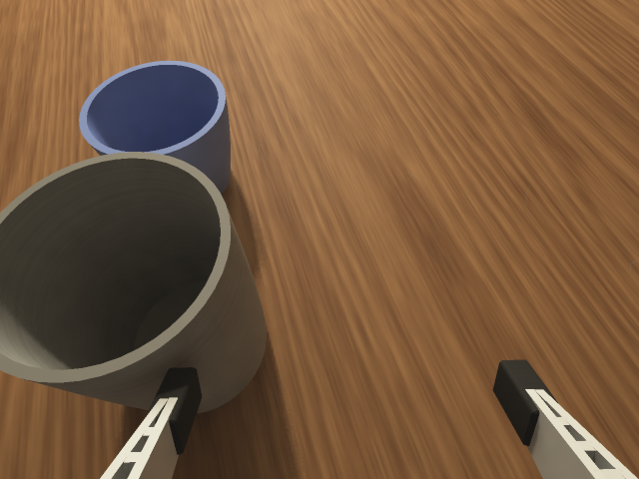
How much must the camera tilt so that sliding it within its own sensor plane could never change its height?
31°.

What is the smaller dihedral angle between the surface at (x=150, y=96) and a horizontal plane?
81°.

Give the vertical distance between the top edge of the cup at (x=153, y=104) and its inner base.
0.066 m.

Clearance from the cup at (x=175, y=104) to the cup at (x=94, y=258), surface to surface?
0.043 m.

